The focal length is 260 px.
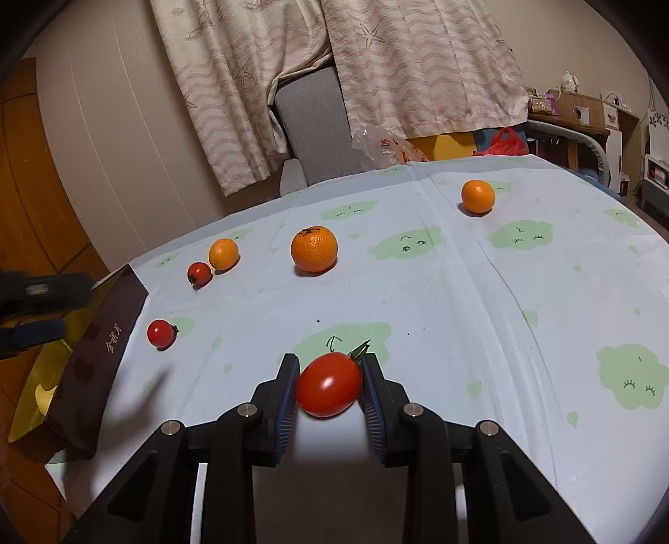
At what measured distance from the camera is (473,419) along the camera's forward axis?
3.52 inches

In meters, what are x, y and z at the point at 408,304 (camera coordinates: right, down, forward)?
(0.051, 0.008, 0.158)

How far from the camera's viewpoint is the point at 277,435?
2.80 inches

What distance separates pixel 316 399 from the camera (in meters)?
0.10

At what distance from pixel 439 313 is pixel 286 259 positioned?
164 millimetres

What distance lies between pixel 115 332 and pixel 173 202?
1252 mm

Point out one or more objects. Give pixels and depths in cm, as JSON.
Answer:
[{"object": "red oval tomato", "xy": [329, 390], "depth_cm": 10.4}]

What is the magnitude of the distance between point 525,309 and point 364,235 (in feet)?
0.54

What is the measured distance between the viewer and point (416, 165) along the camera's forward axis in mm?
365

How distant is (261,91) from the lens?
74.4 centimetres

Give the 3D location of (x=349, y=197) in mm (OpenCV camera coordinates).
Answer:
(29, -134, 345)

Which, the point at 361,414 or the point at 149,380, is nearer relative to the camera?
the point at 361,414

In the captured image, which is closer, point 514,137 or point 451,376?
point 451,376

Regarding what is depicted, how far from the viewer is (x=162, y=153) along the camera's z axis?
39.00 inches

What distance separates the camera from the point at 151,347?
8.27 inches

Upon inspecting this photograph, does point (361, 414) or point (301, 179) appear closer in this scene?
point (361, 414)

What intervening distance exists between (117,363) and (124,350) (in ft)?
0.08

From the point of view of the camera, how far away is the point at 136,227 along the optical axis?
119.8 centimetres
